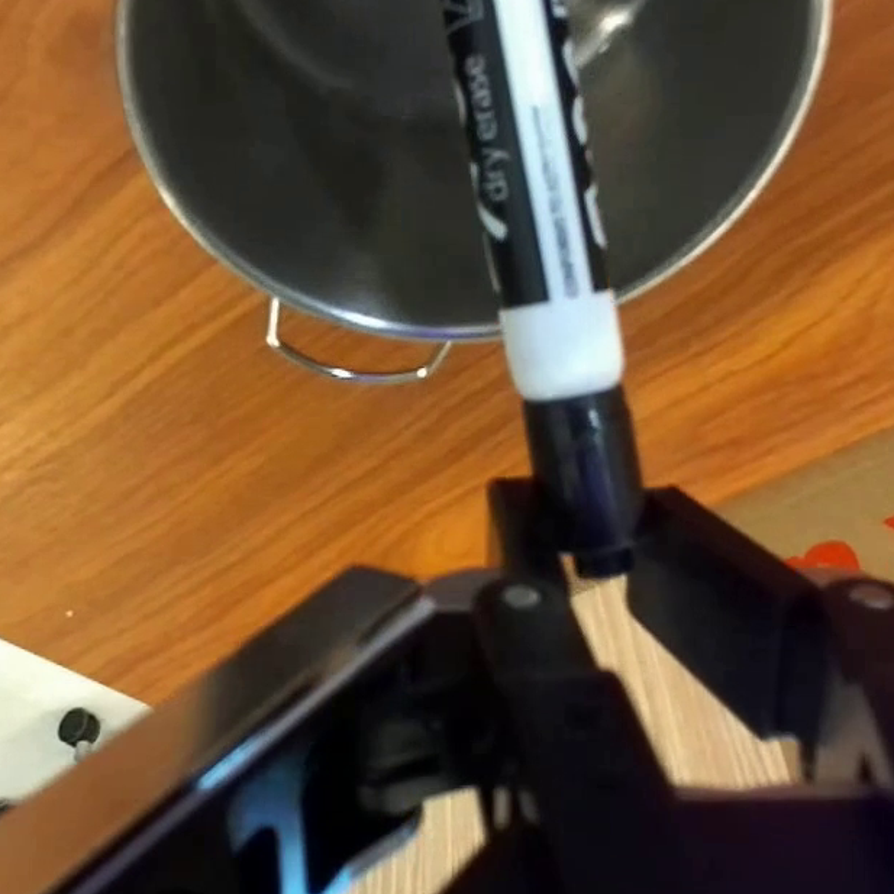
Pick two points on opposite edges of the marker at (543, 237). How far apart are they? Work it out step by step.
True size ~ 1.6 cm
Opposite edges: (490, 247), (601, 227)
Size in the image = sqrt((601 - 490)**2 + (247 - 227)**2) = 113 px
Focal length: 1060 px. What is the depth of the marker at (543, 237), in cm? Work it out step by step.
Distance from the camera = focal length * true size / size in the image = 1060 * 1.6 / 113 = 15.0 cm
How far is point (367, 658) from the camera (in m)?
0.112
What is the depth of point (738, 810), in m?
0.093
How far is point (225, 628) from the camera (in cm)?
38.4
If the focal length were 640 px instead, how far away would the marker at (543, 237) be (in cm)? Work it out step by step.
Distance from the camera = focal length * true size / size in the image = 640 * 1.6 / 113 = 9.1 cm
